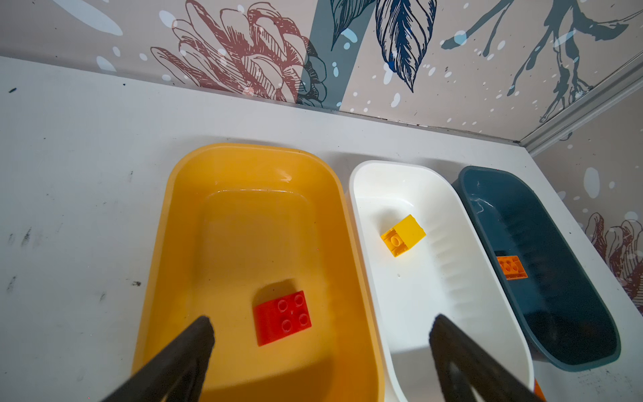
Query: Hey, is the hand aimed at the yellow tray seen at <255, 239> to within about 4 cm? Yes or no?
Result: No.
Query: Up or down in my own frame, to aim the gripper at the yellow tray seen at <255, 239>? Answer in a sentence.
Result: For pointing at the yellow tray seen at <255, 239>, the required vertical shift in the gripper frame is down.
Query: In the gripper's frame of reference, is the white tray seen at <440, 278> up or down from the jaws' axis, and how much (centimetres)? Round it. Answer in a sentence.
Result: For the arm to point straight at the white tray seen at <440, 278>, its up/down shift in the gripper frame is 14 cm down.
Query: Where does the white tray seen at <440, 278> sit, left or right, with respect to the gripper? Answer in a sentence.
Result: Aligning the TCP with the white tray seen at <440, 278> requires a shift to the right.
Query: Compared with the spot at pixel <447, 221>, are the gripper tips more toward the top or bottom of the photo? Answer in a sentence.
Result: The gripper tips are closer to the bottom edge than the spot at pixel <447, 221>.
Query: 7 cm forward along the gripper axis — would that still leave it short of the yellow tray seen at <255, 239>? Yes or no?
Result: Yes.
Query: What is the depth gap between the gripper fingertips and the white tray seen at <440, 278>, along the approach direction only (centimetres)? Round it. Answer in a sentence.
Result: The white tray seen at <440, 278> lies ahead of the gripper tips, along the gripper axis, by 16 cm.
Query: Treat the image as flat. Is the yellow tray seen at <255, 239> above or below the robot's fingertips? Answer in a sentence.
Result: In the image, the yellow tray seen at <255, 239> is above the robot's fingertips.
